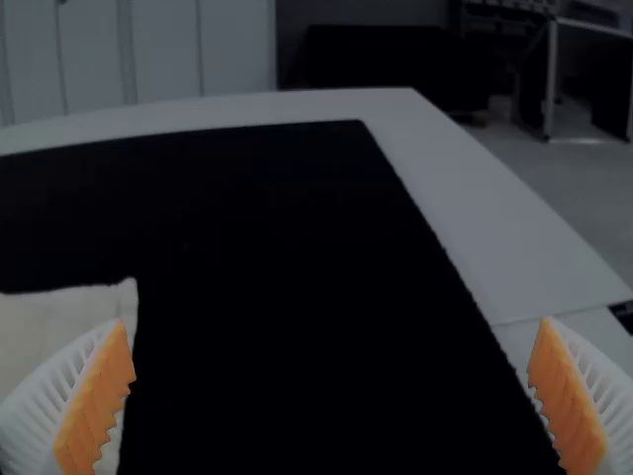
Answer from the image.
point x=478, y=111 camera depth: 323.6cm
point x=384, y=120 camera depth: 92.7cm
point x=77, y=78 camera depth: 312.5cm
point x=45, y=293 camera depth: 45.0cm
point x=109, y=121 camera depth: 95.5cm
point x=567, y=16 camera depth: 367.8cm
point x=286, y=95 camera range: 107.0cm
